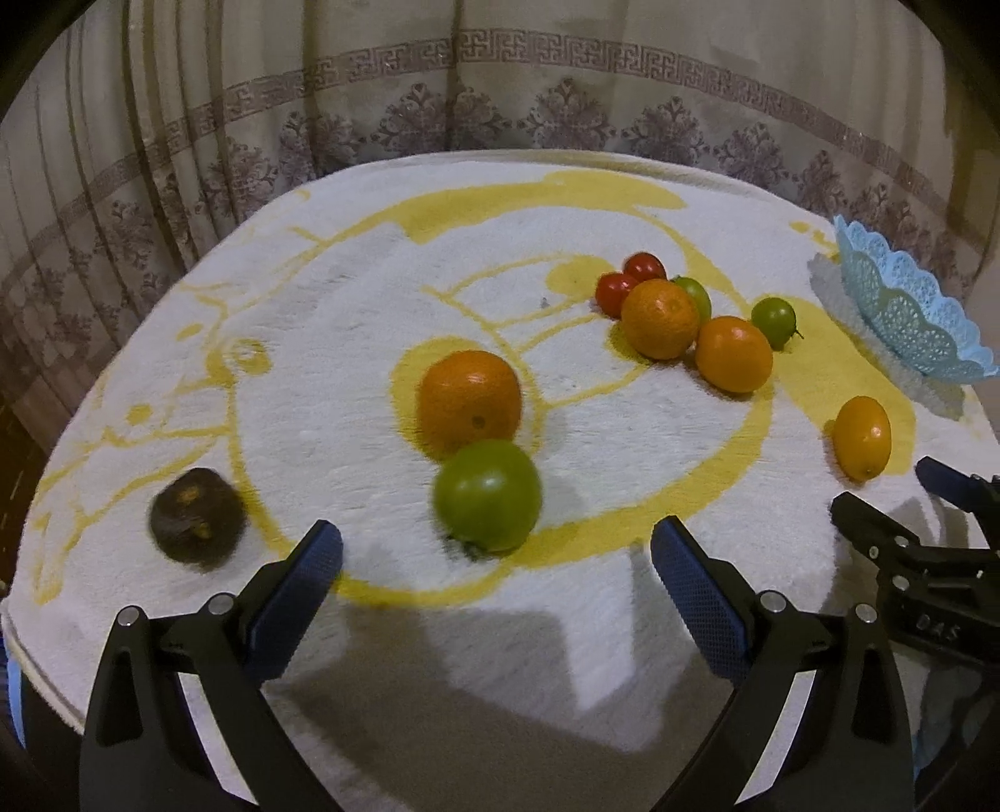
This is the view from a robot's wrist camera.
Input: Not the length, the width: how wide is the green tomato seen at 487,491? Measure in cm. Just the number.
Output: 3
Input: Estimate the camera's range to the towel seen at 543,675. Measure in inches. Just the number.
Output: 4
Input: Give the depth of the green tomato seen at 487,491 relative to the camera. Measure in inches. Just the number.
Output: 4
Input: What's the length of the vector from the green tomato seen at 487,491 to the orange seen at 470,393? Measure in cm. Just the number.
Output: 3
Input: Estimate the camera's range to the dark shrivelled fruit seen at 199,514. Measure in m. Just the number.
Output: 0.10
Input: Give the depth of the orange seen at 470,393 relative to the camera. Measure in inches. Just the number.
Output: 5
